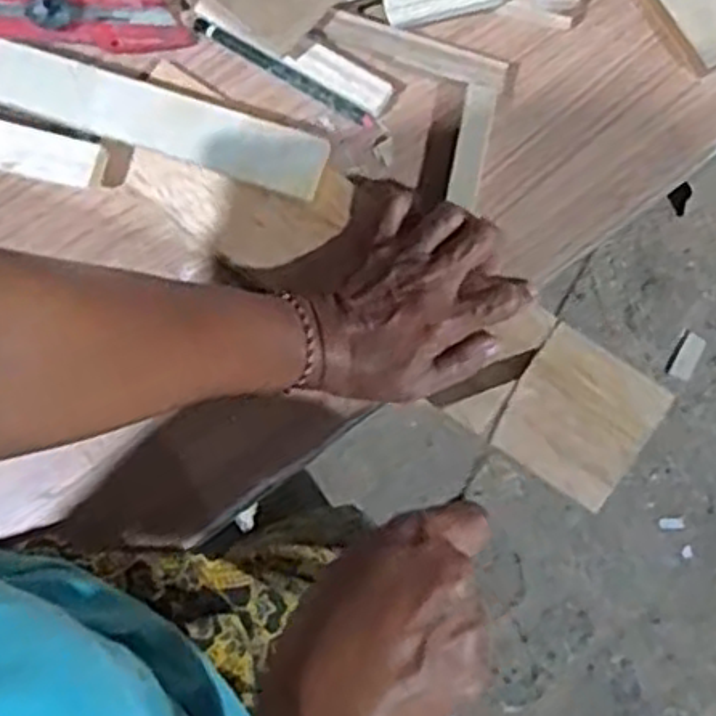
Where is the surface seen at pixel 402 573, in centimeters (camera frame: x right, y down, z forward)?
(1.7, 7.9, 35.2)

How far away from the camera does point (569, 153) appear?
49.7cm

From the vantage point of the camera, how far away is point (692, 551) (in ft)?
3.978

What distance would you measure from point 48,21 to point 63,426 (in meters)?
0.278

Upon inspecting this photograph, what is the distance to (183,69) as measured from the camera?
0.519 m

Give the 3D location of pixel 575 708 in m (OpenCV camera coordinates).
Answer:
(0.274, 0.433, 1.182)

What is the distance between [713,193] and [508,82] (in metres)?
0.824

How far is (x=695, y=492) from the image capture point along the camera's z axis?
1217mm

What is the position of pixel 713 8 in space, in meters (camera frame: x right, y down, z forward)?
(0.196, -0.192, 0.477)

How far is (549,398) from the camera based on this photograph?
0.480 m

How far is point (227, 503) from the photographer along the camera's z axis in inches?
19.46

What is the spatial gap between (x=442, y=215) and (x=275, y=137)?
0.325 feet

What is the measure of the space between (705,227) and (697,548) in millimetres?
429

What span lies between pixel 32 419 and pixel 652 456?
1.043 metres

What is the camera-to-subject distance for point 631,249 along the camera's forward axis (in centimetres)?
123.0

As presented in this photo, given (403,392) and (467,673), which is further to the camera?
(403,392)

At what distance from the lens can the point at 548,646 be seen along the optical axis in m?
1.188

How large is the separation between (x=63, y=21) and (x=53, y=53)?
0.060 feet

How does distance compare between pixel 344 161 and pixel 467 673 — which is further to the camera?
pixel 344 161

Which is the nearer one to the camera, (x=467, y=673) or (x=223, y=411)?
(x=467, y=673)

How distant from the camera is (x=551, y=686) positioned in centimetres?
117.7
